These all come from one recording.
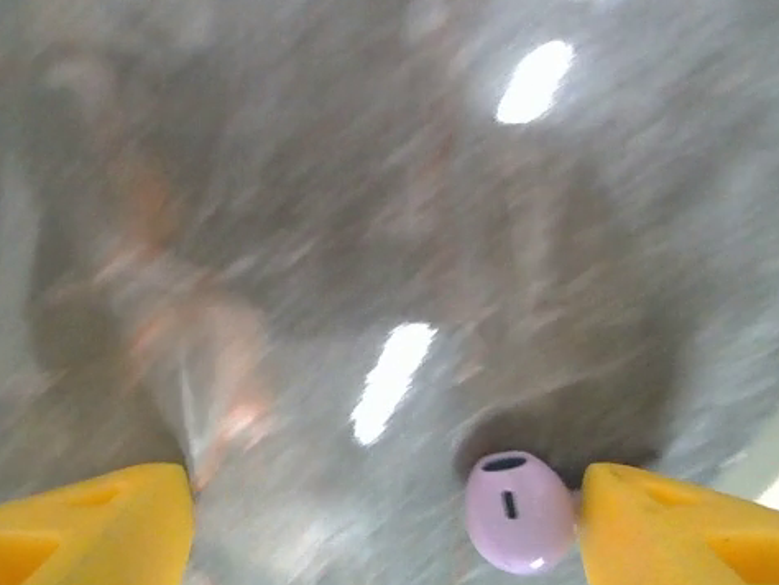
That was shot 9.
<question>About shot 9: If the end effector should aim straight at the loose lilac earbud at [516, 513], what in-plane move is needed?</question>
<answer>right by 19 mm, down by 1 mm</answer>
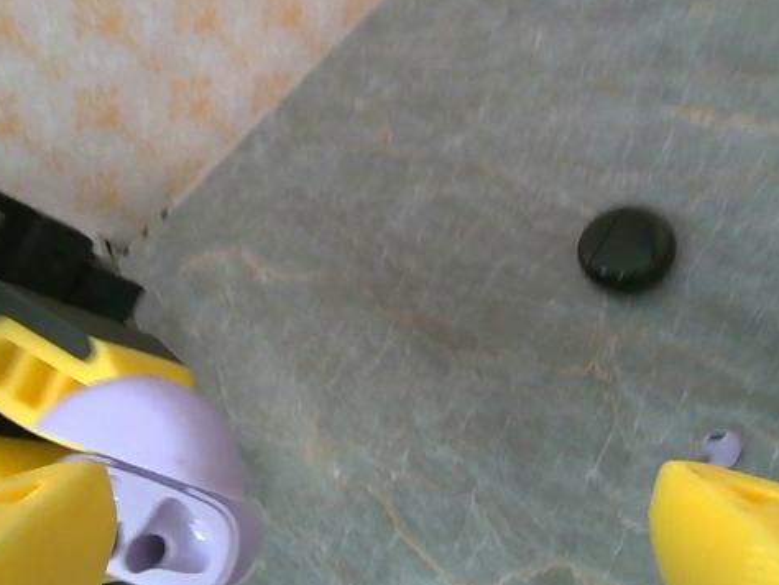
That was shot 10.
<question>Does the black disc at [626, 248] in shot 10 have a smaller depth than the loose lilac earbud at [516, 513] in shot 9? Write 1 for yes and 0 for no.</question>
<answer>0</answer>
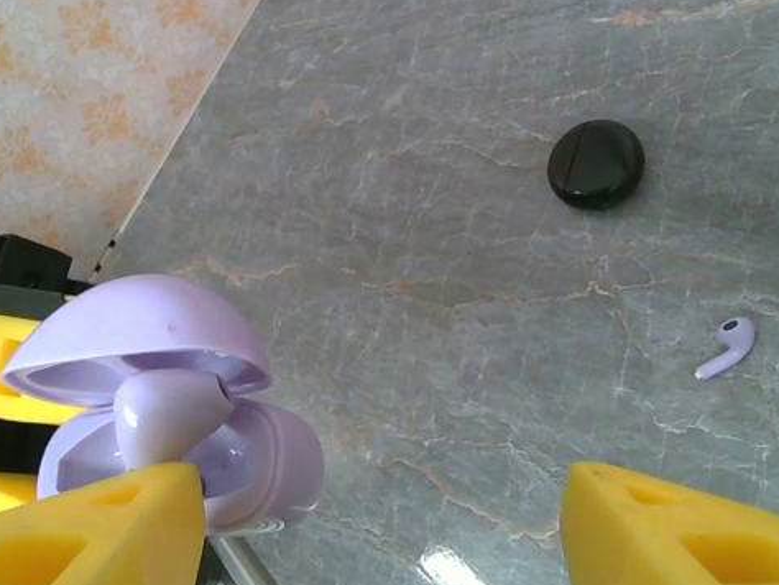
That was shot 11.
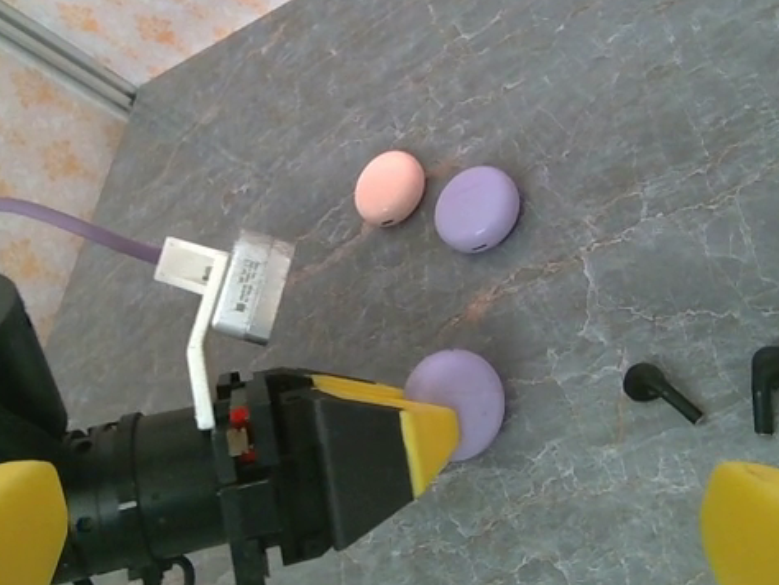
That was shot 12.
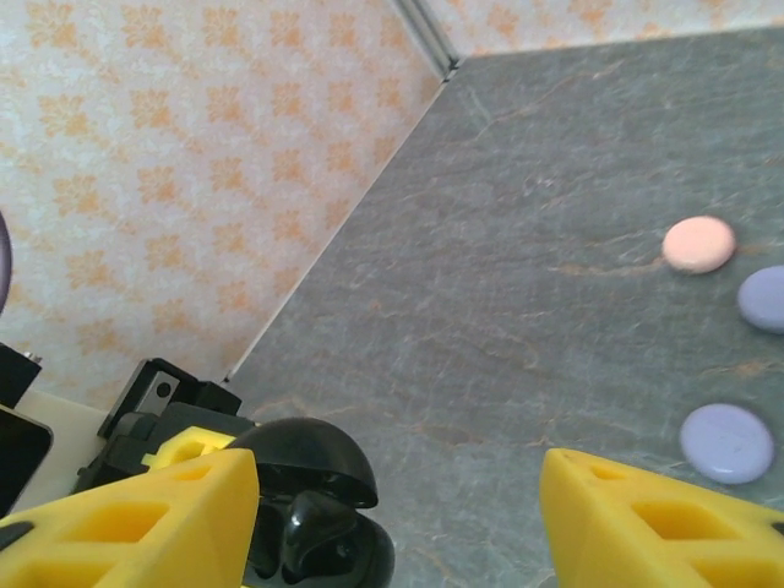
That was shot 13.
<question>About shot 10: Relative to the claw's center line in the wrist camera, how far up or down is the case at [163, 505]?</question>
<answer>down by 27 mm</answer>
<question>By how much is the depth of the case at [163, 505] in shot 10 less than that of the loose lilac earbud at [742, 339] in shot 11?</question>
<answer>146 mm</answer>
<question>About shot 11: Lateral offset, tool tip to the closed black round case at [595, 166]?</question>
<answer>right by 110 mm</answer>
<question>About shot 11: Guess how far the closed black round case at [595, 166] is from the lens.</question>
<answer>~328 mm</answer>
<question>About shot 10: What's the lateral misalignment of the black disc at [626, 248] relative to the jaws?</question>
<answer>right by 126 mm</answer>
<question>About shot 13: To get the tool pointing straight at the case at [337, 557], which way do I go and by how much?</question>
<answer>left by 14 mm, down by 33 mm</answer>
